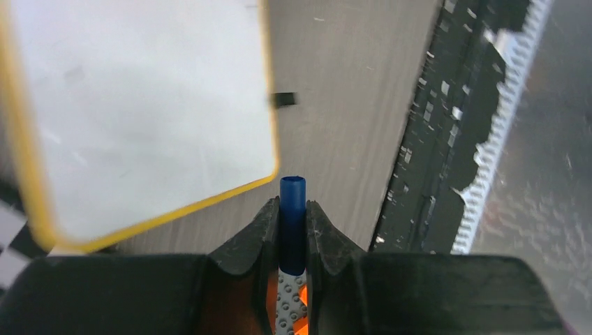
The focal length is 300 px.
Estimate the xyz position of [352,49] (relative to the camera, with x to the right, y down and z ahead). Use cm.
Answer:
(6.3, -13.4, 33.7)

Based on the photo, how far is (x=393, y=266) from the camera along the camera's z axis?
34 mm

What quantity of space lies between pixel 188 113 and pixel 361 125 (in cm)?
20.1

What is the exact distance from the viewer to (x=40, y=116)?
0.478 ft

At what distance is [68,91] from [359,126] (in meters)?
0.274

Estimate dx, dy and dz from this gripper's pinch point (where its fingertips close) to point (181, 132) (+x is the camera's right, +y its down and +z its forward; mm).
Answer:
(-80, -45, 69)

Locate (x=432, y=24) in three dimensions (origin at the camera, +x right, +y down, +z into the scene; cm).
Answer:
(15.7, -16.6, 34.3)

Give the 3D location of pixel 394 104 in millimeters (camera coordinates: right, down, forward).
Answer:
(116, -76, 351)

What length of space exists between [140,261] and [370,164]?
0.341 metres

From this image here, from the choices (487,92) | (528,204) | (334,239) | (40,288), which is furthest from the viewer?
(528,204)

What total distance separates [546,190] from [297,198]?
41.8cm

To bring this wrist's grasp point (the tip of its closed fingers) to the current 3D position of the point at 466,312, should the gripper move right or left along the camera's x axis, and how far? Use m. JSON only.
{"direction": "right", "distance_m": 0.020}

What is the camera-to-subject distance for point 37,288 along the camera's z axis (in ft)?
0.106

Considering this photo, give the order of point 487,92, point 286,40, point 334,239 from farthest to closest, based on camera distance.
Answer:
point 487,92, point 286,40, point 334,239

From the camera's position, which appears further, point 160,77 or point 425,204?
point 425,204

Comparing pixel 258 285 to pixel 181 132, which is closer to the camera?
pixel 258 285

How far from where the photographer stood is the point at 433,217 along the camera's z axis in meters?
0.374

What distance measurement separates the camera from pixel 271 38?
1.069ft

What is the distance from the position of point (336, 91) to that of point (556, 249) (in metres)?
0.365

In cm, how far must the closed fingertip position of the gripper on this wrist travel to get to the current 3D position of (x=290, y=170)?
20.0

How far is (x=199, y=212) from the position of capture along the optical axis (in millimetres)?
343

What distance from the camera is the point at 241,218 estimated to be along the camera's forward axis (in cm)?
35.0

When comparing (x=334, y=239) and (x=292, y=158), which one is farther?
(x=292, y=158)

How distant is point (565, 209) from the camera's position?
393 millimetres

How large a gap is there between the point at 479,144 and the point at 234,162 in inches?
11.73

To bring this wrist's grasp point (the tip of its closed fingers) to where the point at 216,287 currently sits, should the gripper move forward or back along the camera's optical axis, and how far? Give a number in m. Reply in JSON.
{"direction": "back", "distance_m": 0.105}

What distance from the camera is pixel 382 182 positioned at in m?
0.363
